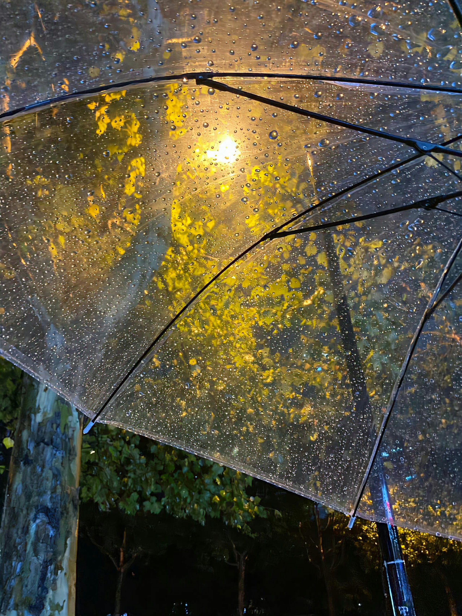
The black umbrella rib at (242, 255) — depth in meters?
approx. 0.629 metres

